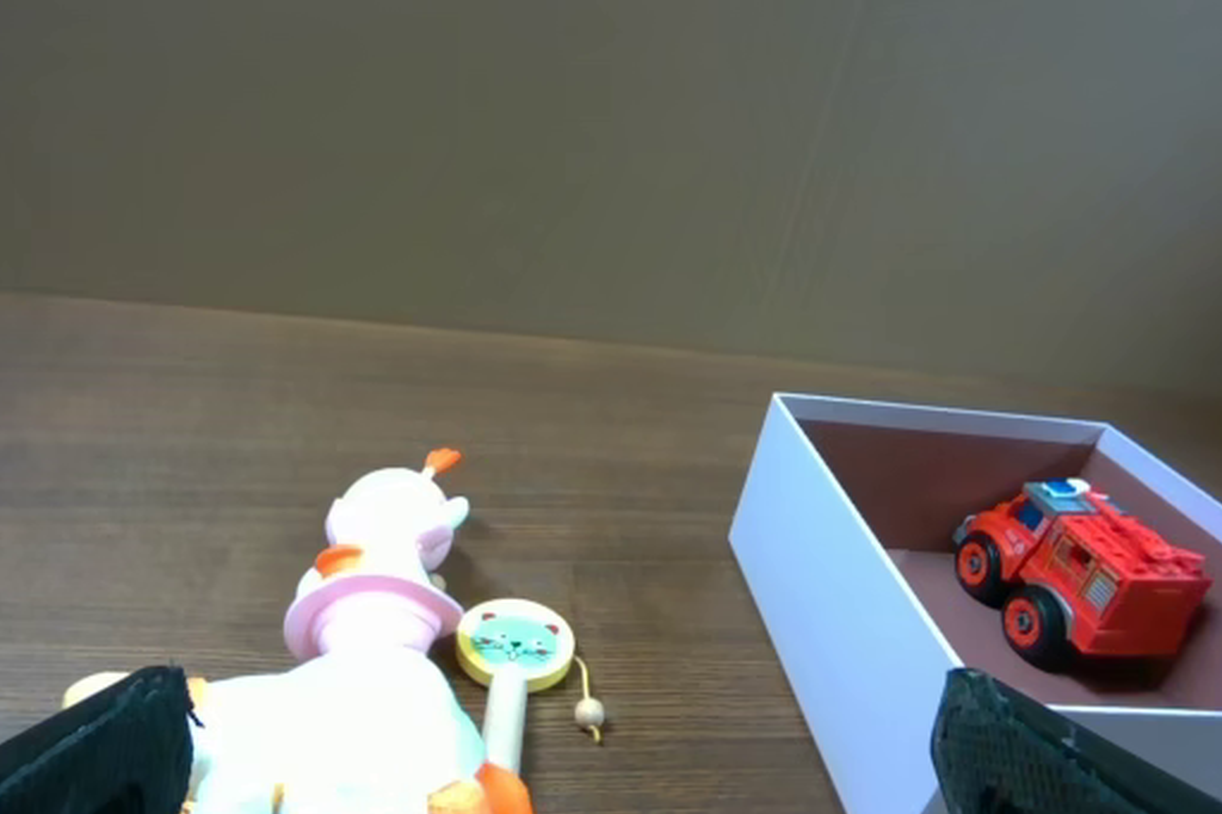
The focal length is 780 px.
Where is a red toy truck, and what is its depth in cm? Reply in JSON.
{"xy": [1094, 586], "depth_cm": 33.9}
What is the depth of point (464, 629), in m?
0.326
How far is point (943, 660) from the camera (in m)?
0.230
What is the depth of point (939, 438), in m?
0.400
